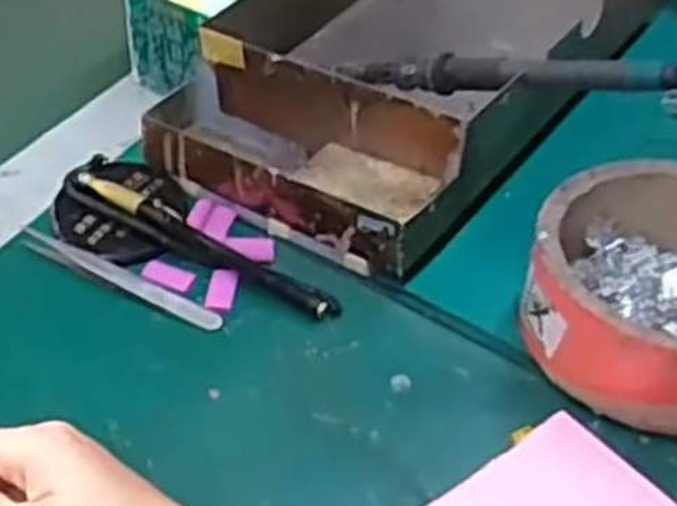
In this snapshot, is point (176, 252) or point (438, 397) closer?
point (438, 397)

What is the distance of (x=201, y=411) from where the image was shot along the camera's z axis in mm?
440

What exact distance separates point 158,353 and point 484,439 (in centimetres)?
15.1

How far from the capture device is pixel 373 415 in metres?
0.441

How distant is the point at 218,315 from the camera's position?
1.559 ft

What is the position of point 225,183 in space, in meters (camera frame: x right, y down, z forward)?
(-0.057, -0.035, 0.511)

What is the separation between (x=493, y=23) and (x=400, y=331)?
0.842ft

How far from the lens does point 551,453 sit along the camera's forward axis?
16.75 inches

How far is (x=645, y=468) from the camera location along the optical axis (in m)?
0.420

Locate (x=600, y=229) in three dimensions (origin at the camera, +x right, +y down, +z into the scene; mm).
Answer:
(125, -11, 500)

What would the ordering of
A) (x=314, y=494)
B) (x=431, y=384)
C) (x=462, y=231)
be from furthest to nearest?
(x=462, y=231) > (x=431, y=384) > (x=314, y=494)

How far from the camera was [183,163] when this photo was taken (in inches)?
20.44

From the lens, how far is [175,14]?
0.559m

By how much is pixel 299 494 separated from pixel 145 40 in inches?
11.56

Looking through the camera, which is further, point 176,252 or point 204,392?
point 176,252

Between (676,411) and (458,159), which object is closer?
(676,411)

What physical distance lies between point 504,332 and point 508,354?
0.56 inches

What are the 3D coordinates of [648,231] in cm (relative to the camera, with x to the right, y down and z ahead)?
(15.2, -1.1, 51.7)

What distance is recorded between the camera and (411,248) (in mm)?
474

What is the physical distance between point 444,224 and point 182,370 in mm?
143

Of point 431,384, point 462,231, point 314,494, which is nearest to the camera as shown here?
point 314,494

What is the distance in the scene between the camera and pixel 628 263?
49.4 centimetres

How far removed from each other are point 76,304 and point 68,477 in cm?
17.7
